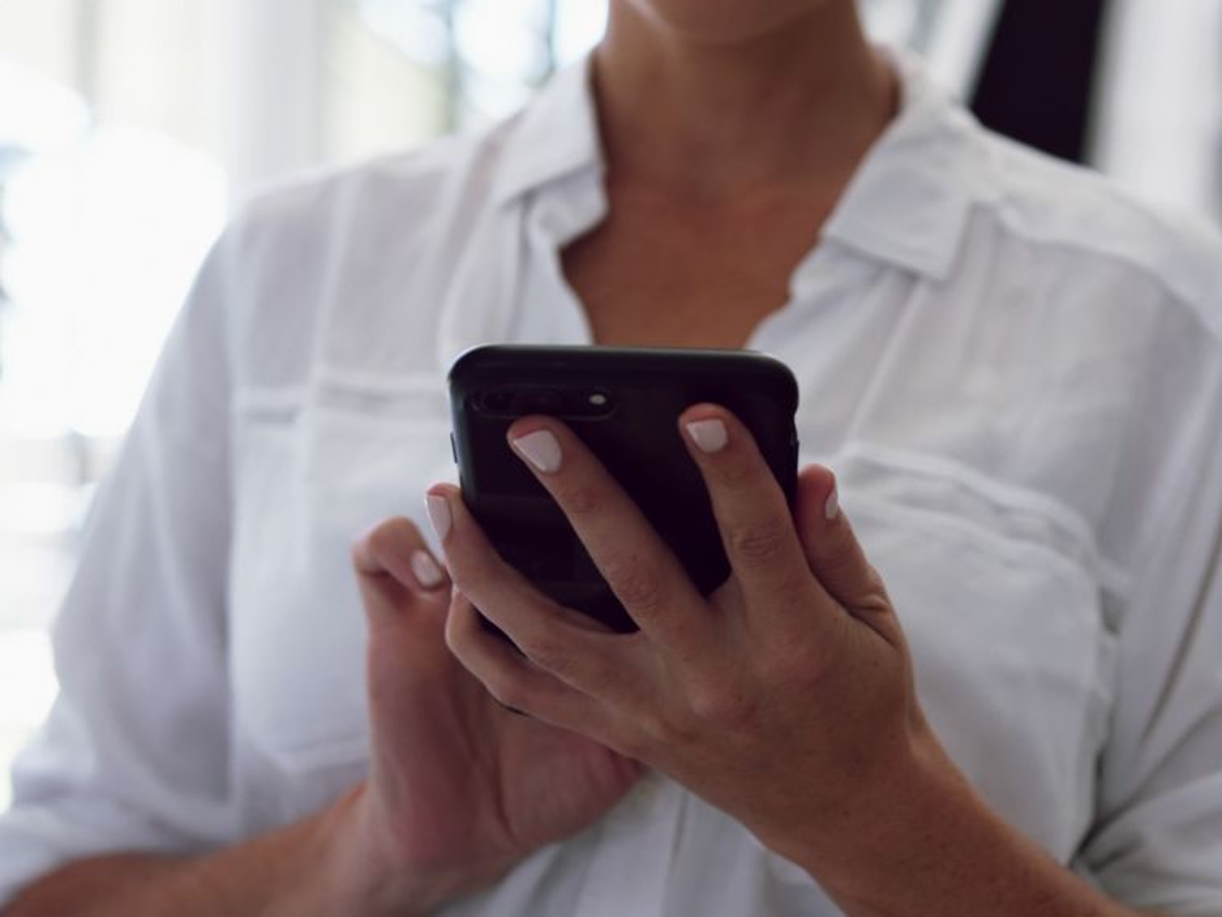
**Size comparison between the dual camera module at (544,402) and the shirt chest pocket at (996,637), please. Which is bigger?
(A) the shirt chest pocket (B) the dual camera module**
A

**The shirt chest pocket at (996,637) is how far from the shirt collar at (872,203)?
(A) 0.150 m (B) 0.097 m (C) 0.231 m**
A

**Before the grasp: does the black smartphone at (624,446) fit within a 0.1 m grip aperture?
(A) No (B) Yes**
B

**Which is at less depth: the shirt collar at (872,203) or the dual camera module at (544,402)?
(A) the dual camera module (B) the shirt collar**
A

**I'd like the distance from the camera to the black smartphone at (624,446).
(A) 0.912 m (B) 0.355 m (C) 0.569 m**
C

